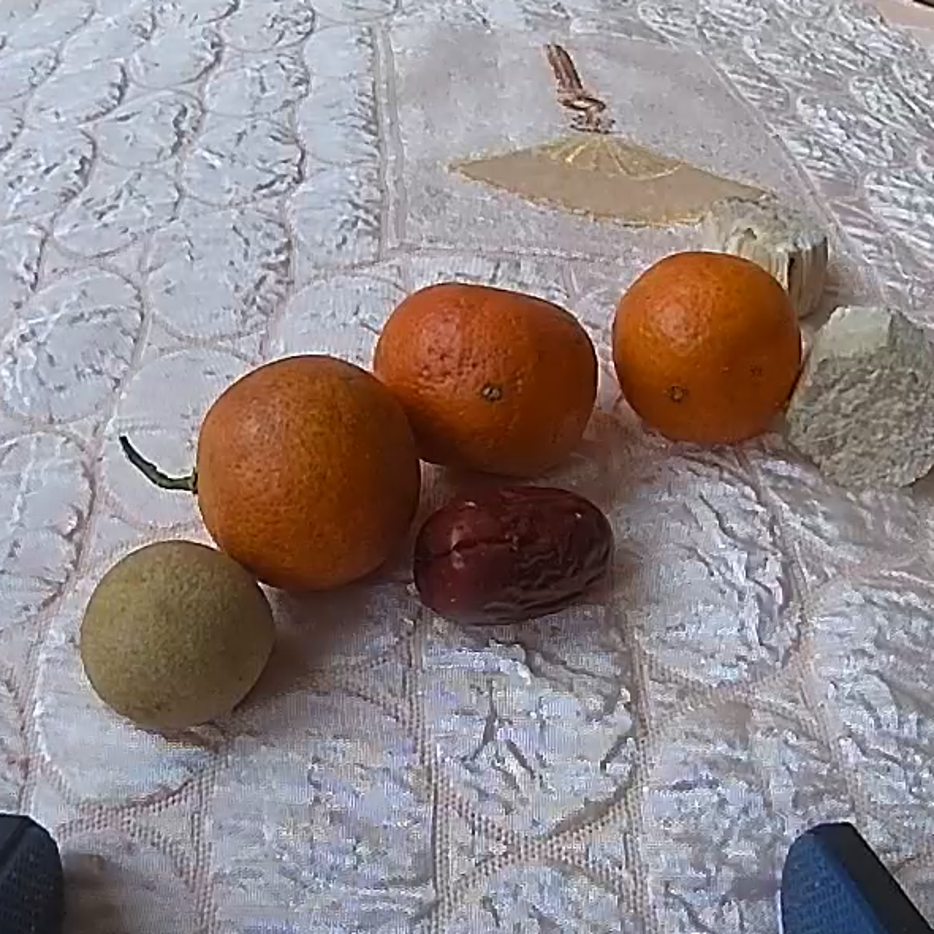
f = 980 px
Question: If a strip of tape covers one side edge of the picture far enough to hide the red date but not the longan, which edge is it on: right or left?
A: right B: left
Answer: A: right

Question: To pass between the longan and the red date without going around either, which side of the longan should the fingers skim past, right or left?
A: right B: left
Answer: A: right

